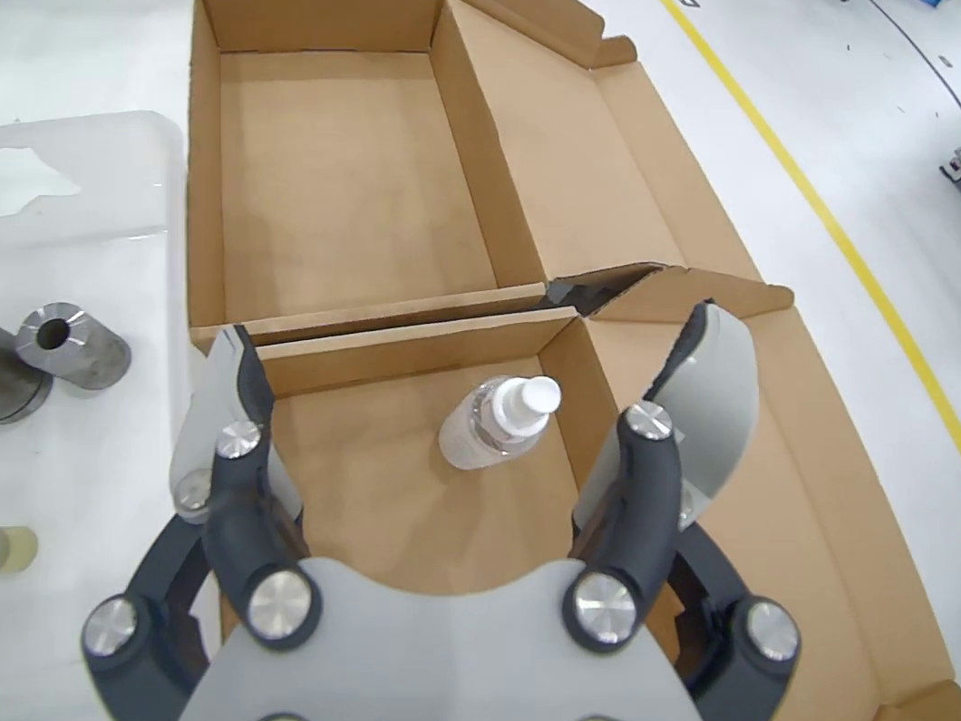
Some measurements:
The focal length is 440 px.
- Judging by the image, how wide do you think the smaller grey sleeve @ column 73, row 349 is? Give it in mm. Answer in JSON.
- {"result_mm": 38}
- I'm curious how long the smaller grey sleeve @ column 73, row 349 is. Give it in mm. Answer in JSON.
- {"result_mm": 59}
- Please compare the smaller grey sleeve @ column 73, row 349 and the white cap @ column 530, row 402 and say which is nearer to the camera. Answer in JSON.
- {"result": "white cap"}
